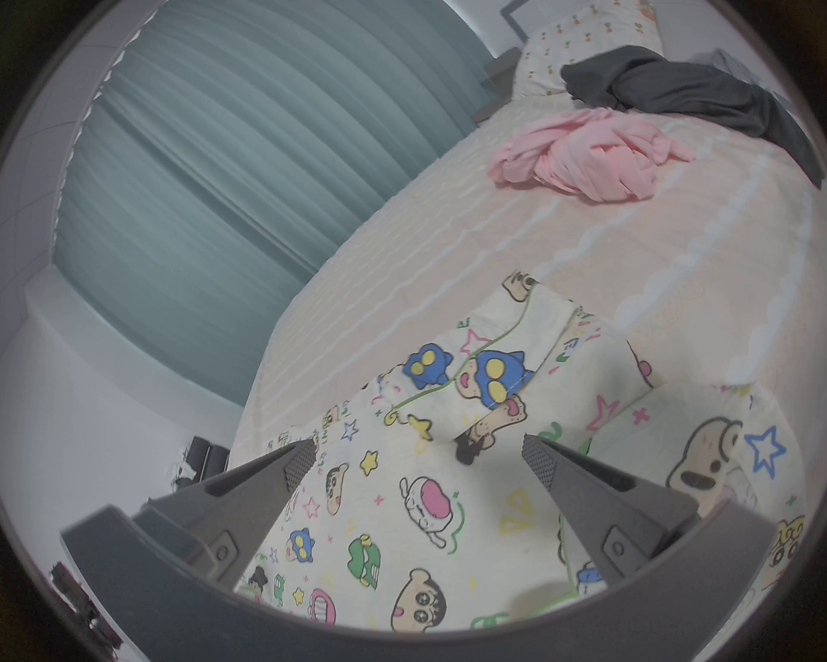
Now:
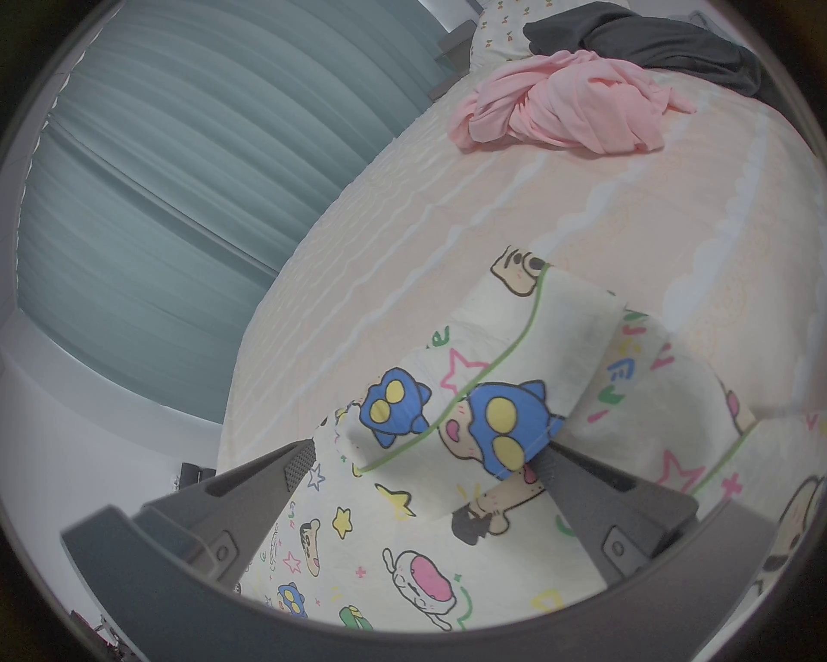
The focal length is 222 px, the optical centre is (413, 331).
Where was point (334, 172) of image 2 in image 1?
[377, 181]
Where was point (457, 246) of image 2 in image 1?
[482, 265]
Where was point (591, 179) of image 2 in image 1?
[586, 223]
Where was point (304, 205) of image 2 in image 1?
[345, 209]
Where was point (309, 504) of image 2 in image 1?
[340, 452]
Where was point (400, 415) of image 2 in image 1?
[430, 372]
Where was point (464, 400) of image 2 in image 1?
[473, 358]
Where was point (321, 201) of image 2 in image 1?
[363, 208]
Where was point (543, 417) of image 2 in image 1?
[520, 371]
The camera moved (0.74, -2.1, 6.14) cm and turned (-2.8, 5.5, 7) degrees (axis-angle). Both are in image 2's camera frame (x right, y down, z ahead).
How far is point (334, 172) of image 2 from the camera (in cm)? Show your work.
Same point in image 1: (377, 181)
Lens distortion: too large to triangulate
Estimated depth ~ 93.9 cm
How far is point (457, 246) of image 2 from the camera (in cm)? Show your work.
Same point in image 1: (482, 265)
Lens distortion: small
With the camera's turn undone = (482, 265) rotated by (2.8, -5.5, -7) degrees = (451, 248)
Shift in x = 451 - 457 = -6 px, too small to triangulate
Estimated depth ~ 17.5 cm
